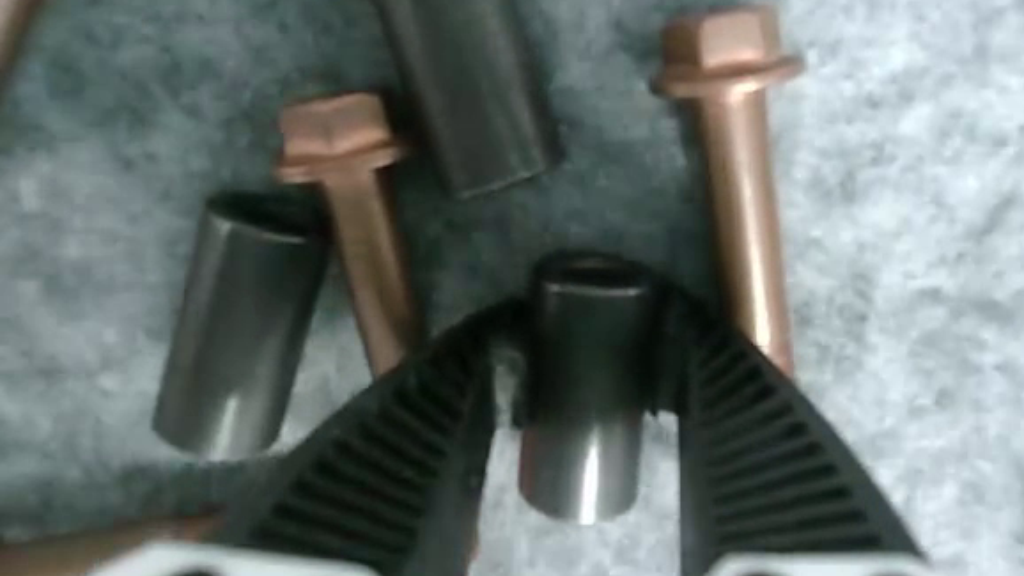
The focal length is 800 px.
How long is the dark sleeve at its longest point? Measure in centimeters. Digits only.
3.6
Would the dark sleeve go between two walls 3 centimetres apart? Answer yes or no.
yes
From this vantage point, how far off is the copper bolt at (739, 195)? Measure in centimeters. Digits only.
10.6
